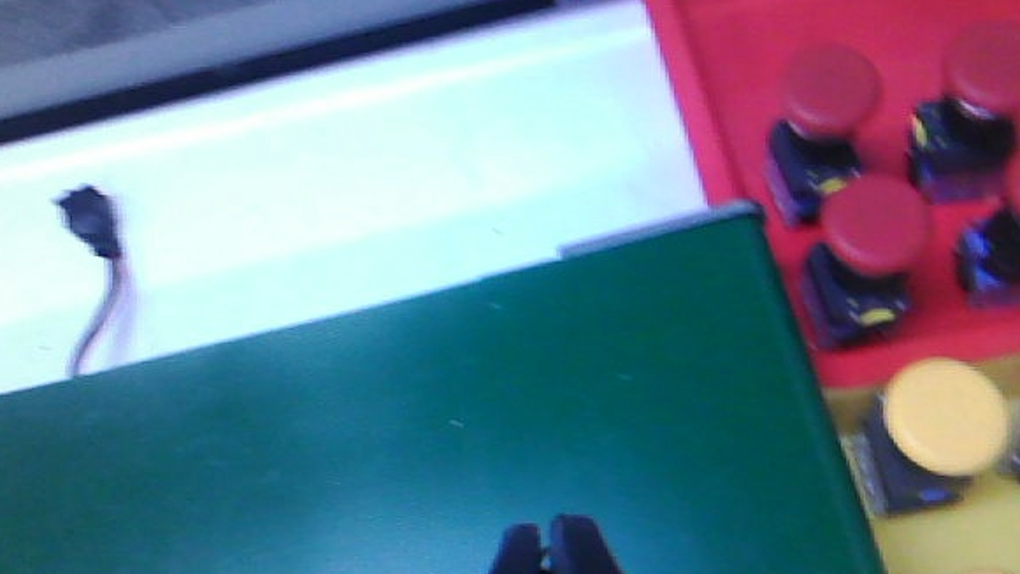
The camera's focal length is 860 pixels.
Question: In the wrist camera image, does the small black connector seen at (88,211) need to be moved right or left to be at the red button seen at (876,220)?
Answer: Right.

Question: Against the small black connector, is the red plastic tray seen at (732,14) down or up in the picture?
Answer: Up.

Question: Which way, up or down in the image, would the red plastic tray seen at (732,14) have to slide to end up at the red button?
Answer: Down.

